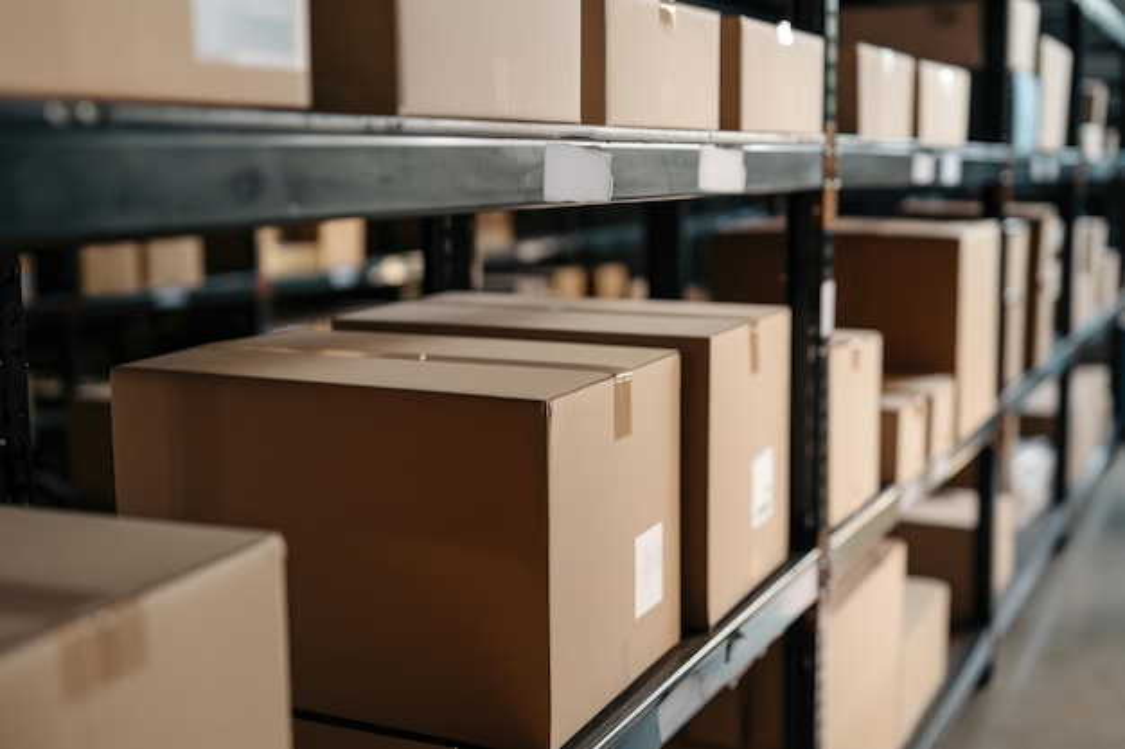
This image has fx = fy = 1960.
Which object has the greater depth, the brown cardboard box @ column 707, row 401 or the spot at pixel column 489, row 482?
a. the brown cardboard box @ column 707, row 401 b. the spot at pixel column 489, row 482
a. the brown cardboard box @ column 707, row 401
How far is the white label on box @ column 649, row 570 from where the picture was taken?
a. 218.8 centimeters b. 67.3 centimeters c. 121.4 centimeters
a. 218.8 centimeters
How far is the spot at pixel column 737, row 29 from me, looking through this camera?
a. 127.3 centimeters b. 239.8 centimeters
b. 239.8 centimeters
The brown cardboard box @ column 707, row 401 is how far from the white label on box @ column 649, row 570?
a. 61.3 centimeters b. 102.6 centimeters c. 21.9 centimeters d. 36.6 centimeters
c. 21.9 centimeters
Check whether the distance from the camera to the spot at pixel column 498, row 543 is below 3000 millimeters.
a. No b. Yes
b. Yes
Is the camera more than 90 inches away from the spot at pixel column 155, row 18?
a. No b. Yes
a. No
